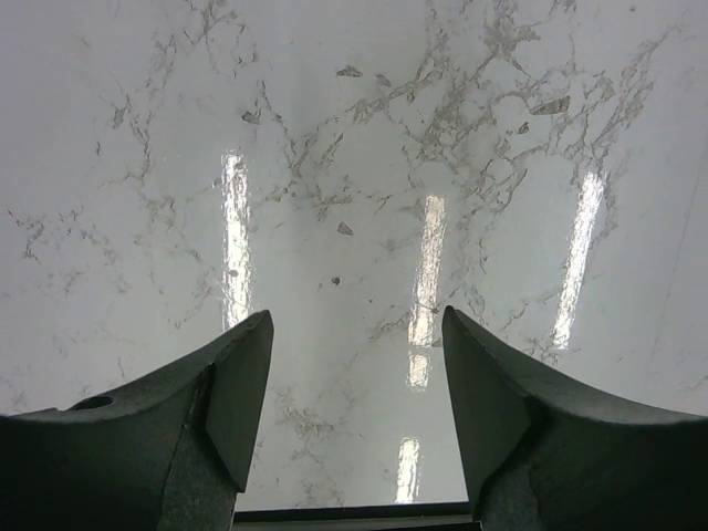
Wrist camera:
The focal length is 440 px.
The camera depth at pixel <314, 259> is 27.5 centimeters.
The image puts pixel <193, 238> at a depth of 26.3 centimeters.
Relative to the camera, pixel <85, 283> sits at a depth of 26.3 centimeters.
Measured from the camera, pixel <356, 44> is 24.4 centimeters away.
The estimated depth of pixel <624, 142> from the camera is 27.6 centimeters.
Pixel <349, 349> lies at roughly 29.4 centimeters from the camera.
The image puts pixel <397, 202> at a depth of 27.1 centimeters.
